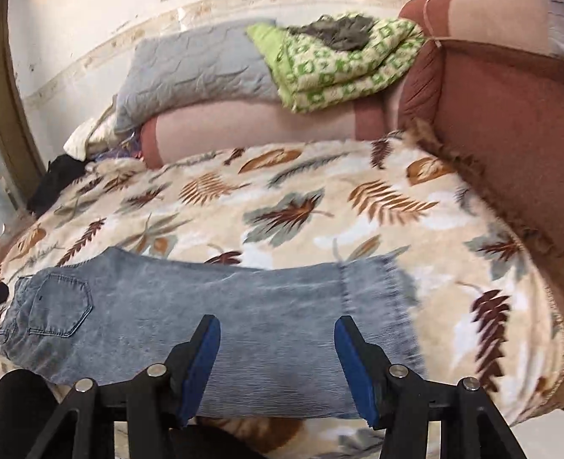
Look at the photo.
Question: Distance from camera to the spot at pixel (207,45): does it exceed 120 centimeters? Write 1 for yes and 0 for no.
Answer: 0

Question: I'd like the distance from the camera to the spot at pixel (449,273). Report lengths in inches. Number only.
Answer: 11.1

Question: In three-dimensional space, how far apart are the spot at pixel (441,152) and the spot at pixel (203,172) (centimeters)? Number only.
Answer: 60.1

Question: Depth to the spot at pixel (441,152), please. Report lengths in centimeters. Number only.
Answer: 52.9

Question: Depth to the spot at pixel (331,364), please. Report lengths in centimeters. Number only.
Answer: 20.9

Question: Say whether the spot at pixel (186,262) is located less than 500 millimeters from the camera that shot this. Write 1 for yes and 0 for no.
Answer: 1

